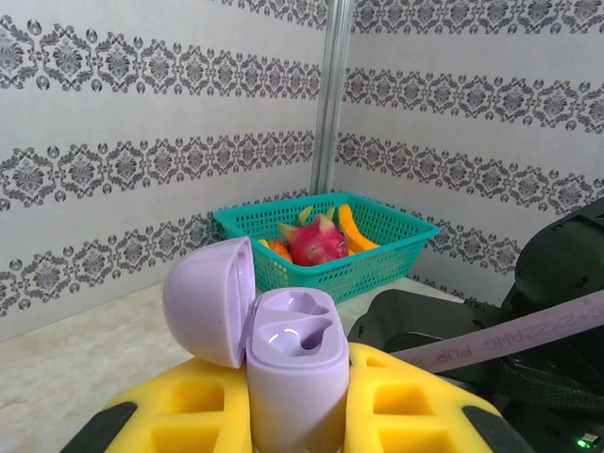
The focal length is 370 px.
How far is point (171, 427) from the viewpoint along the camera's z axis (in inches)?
2.41

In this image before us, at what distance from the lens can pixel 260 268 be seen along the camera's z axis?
588 millimetres

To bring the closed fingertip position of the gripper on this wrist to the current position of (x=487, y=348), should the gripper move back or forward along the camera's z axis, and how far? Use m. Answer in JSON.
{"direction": "forward", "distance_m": 0.035}

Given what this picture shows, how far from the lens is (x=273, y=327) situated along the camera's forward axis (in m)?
0.080

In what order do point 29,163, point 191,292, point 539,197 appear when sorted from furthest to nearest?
point 539,197 → point 29,163 → point 191,292

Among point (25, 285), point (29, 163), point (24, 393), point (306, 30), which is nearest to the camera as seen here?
point (24, 393)

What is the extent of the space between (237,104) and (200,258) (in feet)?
2.021

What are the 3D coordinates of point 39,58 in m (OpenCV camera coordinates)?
(-0.286, -0.190, 0.410)

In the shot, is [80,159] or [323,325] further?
[80,159]

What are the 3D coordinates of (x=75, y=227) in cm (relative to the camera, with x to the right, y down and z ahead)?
(-29.4, -0.2, 49.1)

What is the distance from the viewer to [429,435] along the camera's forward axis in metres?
0.060

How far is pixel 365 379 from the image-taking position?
7.4cm

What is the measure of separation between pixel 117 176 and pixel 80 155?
56 millimetres

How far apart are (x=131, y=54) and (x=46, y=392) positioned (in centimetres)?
42.0

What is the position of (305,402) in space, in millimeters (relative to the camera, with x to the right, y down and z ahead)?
(2, 33, 70)

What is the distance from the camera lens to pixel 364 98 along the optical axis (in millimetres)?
776

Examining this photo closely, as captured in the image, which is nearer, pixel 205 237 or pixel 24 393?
pixel 24 393

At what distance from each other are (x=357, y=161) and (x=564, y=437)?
707 mm

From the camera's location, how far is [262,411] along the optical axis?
7.2 cm

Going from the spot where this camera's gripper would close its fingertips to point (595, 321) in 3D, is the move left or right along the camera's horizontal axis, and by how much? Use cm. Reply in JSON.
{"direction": "right", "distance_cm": 8.7}

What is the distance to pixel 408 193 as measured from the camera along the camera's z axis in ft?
2.514

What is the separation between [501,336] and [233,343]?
97 millimetres

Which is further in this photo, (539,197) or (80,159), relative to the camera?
(539,197)

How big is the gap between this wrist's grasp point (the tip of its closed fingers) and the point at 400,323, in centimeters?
7.7

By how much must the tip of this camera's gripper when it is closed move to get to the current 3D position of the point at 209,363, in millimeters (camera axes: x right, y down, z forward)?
(-19, -5, -14)

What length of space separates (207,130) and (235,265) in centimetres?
57.5

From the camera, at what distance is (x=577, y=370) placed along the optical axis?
0.155 meters
